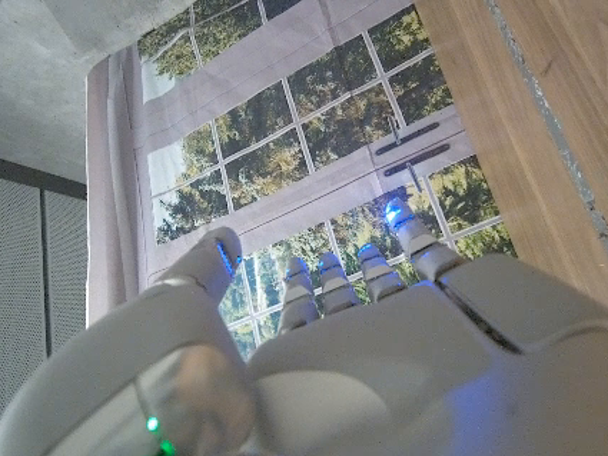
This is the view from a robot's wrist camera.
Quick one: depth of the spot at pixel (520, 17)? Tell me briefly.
I'd estimate 27.0 cm.
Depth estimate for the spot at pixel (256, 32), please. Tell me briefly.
It's about 78.4 cm away.
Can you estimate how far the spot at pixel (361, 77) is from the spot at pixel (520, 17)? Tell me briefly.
~40.2 cm
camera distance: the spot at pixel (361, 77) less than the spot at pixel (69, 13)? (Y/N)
Y.
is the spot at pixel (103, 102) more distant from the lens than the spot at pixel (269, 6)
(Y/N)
Y.
